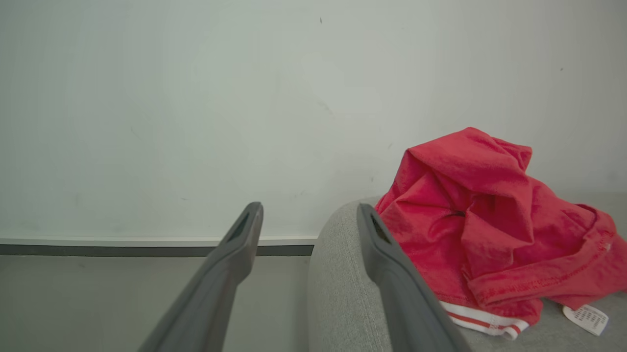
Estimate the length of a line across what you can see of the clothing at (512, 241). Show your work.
Real size: about 15.8 cm
Edges: (438, 138), (555, 301)
Apparent size = sqrt((555 - 438)^2 + (301 - 138)^2) = 201 px
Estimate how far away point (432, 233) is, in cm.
20.8
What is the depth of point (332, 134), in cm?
54.6
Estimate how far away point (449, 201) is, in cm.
22.1
